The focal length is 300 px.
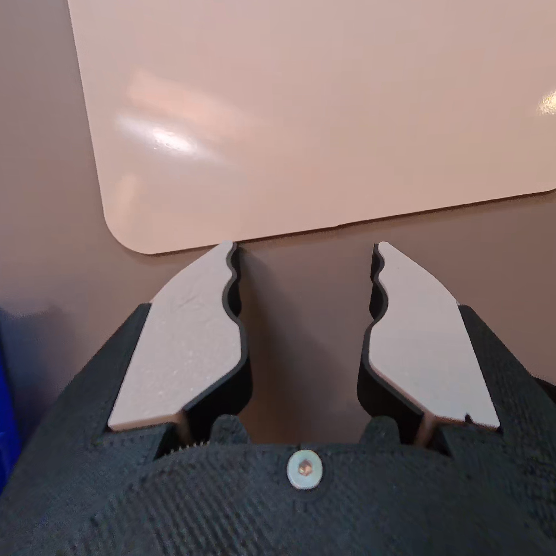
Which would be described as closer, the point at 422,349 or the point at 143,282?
the point at 422,349

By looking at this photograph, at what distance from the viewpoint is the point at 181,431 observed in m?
0.07

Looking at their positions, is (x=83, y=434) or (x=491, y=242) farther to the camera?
(x=491, y=242)

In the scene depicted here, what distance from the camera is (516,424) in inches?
2.25

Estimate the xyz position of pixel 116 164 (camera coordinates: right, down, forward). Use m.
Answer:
(-0.075, -0.054, 0.149)

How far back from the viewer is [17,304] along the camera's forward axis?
6.25 inches

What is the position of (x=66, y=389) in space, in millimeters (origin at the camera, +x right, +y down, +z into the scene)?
(-45, 24, 72)

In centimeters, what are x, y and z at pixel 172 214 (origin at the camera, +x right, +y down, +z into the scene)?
(-4.9, -3.1, 14.8)

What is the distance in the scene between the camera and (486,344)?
0.07 m

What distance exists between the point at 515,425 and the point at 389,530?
0.115 ft

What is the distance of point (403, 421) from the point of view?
0.07 metres

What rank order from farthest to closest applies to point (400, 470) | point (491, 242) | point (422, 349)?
point (491, 242) > point (422, 349) > point (400, 470)

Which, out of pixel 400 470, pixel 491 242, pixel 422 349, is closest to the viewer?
pixel 400 470

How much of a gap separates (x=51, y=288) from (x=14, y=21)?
0.13 meters

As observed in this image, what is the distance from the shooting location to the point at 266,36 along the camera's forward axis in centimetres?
13.7

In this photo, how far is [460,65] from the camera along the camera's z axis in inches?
5.10

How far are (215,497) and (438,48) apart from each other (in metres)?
0.18

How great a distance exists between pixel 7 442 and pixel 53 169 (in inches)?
4.73

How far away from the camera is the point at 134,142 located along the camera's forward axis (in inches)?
5.80

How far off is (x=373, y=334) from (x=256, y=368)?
0.09 metres

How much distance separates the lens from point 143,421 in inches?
2.57

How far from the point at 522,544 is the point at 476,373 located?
1.30 inches

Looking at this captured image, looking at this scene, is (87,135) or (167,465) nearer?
(167,465)
